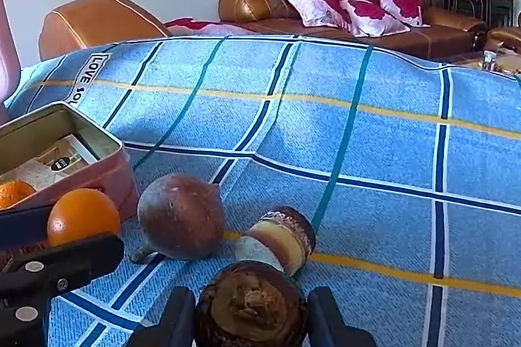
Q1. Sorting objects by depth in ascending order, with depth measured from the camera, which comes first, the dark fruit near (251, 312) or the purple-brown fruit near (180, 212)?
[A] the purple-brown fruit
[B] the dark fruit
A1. B

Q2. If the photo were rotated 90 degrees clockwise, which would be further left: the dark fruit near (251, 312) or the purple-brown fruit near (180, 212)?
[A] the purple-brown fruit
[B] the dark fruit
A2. B

